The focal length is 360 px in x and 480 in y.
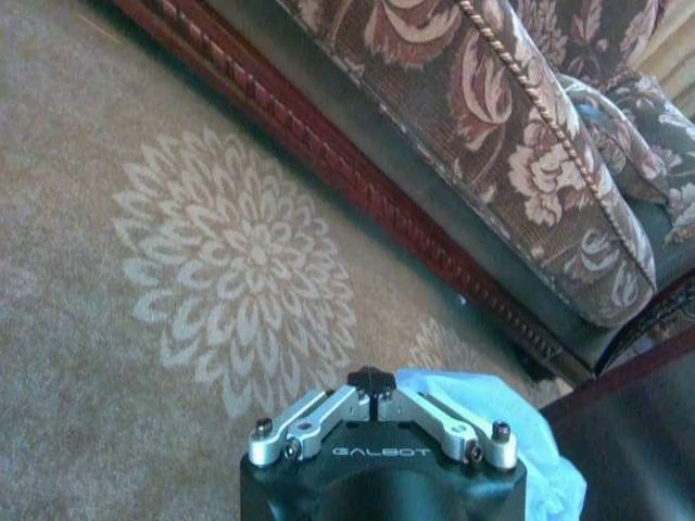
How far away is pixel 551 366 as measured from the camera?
1.17 meters

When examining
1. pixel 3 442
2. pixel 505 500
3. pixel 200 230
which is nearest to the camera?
pixel 505 500

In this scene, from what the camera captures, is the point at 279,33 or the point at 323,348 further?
the point at 323,348

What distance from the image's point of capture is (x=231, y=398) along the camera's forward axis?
0.48 metres

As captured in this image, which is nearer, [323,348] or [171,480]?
[171,480]

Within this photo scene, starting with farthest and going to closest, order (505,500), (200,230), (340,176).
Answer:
(340,176)
(200,230)
(505,500)

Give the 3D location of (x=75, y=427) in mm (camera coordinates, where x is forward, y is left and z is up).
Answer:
(356, 282, -124)

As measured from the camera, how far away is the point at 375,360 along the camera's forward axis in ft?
2.36

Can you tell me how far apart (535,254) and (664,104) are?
35.48 inches

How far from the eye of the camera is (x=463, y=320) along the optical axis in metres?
1.06

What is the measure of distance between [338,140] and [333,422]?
588mm

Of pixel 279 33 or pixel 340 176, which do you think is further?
pixel 340 176

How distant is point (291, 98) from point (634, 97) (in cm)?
128.7

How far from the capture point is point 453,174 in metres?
0.64

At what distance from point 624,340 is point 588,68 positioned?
2.314 feet

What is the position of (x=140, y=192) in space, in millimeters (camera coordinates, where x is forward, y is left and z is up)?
(517, 313, 80)

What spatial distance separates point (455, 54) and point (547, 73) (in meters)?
0.21

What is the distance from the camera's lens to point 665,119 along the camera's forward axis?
1.16m

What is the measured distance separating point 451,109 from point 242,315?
419mm

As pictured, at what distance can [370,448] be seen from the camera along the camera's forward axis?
5.07 inches

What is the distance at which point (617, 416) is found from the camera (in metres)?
0.55

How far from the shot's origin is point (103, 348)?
0.40m

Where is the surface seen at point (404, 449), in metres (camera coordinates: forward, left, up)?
(0.128, -0.019, -0.050)
